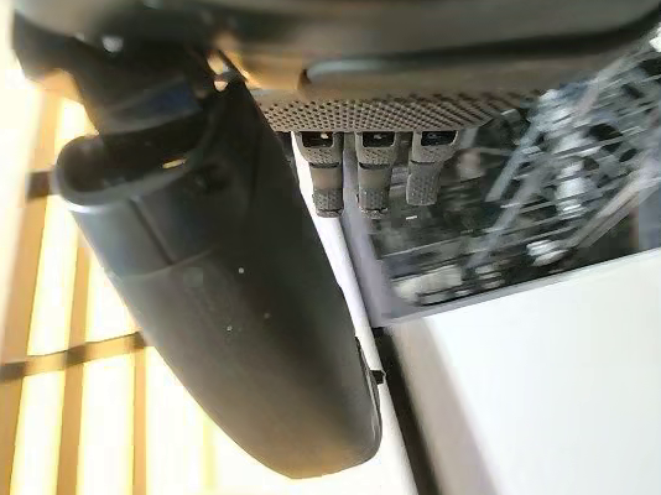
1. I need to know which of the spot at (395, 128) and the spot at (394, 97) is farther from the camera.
the spot at (395, 128)
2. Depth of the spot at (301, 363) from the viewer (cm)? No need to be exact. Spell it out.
seven centimetres
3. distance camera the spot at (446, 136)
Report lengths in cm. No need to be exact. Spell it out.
thirteen centimetres
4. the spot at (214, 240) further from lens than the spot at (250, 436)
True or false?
false
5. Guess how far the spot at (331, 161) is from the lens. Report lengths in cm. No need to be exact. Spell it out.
fifteen centimetres
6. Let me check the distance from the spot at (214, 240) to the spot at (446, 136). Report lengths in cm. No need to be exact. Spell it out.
ten centimetres
